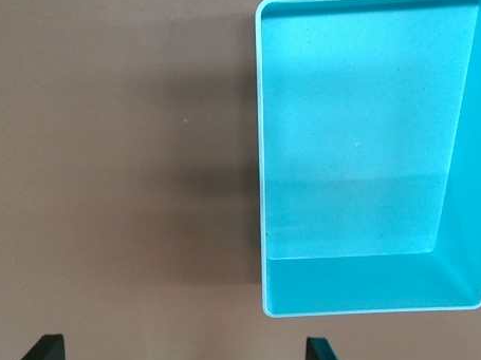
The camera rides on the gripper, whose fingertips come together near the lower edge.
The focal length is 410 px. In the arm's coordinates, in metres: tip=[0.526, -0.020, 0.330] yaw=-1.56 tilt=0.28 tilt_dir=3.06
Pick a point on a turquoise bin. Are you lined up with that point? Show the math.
Turquoise bin: pixel (372, 302)
Spot straight below the gripper: (211, 138)
Offset right in the image: about 0.179 m
Offset up in the image: about -0.165 m
Image right, in the arm's axes = (cos(yaw), sin(yaw)) = (cos(-1.56), sin(-1.56)) = (0.011, -1.000)
Image up, in the arm's axes = (-sin(yaw), cos(yaw)) = (1.000, 0.011)
Move = offset right * image right + offset up * image up = 0.179 * (0.011, -1.000) + (-0.165) * (1.000, 0.011) = (-0.163, -0.181) m
New position = tip + move = (0.526, -0.020) + (-0.163, -0.181) = (0.363, -0.201) m
Distance to move = sqrt((-0.163)^2 + (-0.181)^2) = 0.244 m
Lined up (within 0.02 m)? 0.244 >= 0.02, so no
